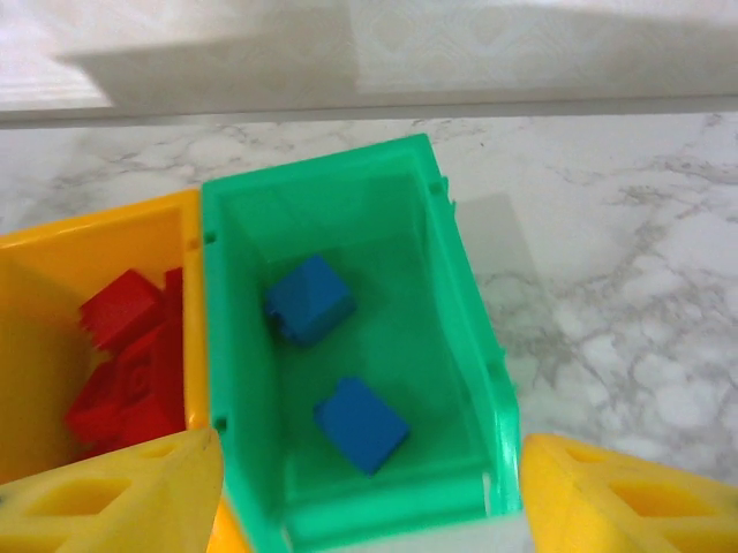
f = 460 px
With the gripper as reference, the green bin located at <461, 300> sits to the right.
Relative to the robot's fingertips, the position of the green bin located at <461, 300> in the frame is higher.
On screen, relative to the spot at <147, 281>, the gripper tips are lower.
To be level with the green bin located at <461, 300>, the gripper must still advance 0.10 metres.
